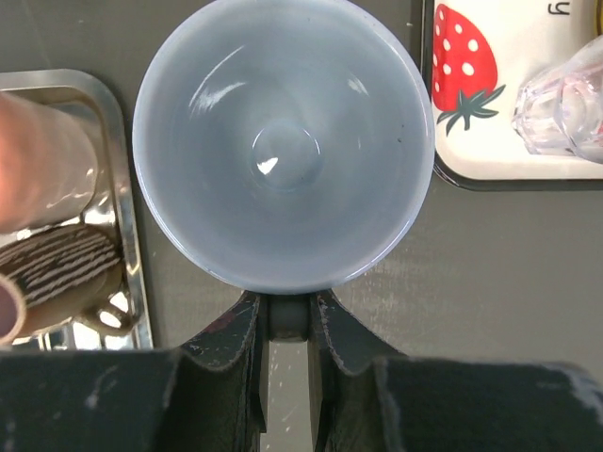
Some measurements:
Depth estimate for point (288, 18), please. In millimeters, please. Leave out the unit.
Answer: 102
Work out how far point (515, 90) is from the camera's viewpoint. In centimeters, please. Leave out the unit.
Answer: 26.8
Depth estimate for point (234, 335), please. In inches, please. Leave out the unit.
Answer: 3.3
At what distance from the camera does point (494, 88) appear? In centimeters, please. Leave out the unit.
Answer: 26.7
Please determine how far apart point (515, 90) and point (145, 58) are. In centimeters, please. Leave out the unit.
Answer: 26.8
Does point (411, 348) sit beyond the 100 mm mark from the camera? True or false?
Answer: true
